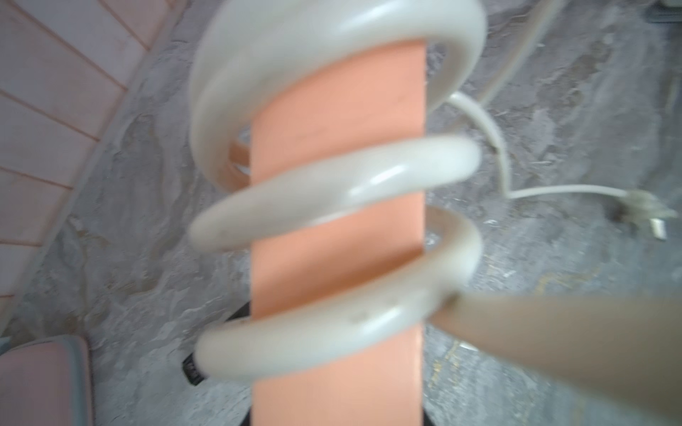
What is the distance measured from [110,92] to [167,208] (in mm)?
170

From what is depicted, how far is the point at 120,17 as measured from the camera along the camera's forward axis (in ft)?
0.960

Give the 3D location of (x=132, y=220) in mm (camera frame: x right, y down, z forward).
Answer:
(-237, 3, 280)

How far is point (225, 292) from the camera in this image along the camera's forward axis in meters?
0.262

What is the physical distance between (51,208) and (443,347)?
1.552 feet

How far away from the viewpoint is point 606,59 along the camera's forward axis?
28.6cm

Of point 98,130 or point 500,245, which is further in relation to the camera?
point 98,130

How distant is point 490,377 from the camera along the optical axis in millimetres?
237

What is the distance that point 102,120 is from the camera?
12.08 inches

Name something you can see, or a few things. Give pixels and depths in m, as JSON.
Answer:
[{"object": "strip", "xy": [336, 110], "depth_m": 0.054}]

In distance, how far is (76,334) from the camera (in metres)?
0.262

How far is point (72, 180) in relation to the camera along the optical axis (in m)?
0.297

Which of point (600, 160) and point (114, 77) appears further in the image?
point (114, 77)

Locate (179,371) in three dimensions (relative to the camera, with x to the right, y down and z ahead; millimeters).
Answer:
(-163, 151, 250)

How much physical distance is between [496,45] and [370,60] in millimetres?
350

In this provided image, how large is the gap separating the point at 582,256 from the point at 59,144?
23.32 inches

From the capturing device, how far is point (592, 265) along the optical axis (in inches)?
9.83
